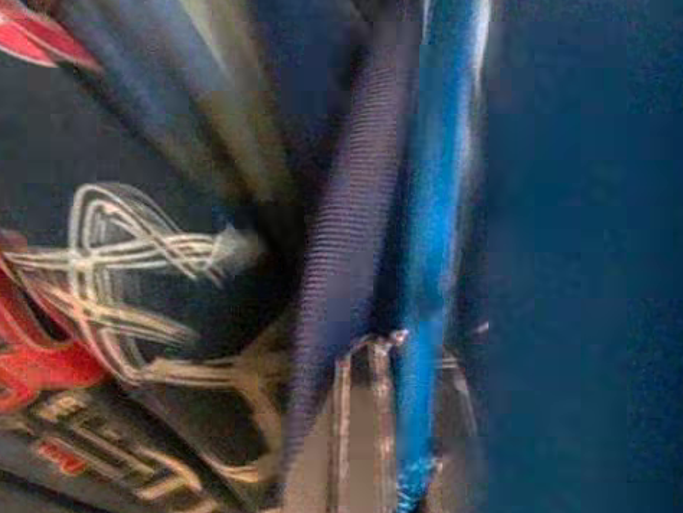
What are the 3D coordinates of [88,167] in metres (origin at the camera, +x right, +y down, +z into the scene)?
(-0.037, -0.013, 0.087)

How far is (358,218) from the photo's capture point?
0.087m

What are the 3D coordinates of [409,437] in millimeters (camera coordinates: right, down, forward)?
(8, 22, 71)

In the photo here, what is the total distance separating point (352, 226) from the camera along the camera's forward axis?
0.087 meters

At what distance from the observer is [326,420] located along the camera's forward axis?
0.238 ft

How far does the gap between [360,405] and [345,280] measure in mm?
21

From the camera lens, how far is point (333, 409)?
73mm

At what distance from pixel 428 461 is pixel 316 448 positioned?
1.4 cm

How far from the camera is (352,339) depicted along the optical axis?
0.087 m

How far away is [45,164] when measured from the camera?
85mm

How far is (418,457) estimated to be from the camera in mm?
69

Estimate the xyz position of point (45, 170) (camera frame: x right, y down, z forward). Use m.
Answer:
(-0.043, -0.012, 0.085)

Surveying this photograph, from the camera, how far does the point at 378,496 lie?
64mm

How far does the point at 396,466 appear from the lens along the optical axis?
68mm
